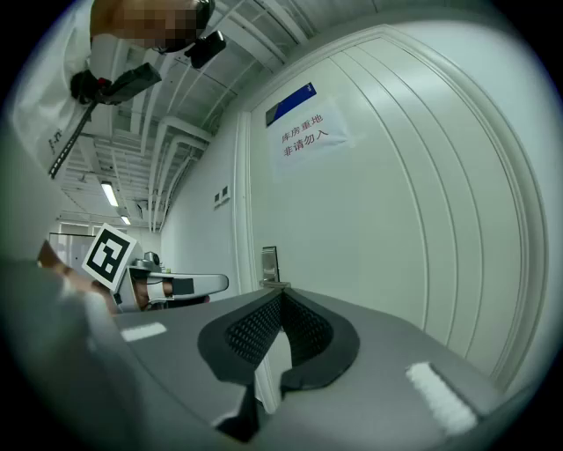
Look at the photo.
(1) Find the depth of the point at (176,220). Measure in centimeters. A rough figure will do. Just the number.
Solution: 178
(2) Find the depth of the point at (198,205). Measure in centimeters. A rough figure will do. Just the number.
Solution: 109
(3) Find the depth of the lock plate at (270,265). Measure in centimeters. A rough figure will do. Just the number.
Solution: 48
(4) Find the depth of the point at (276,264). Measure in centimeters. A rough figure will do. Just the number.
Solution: 47
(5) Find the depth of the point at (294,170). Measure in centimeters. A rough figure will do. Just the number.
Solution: 46
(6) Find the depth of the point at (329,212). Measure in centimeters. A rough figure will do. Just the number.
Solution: 37
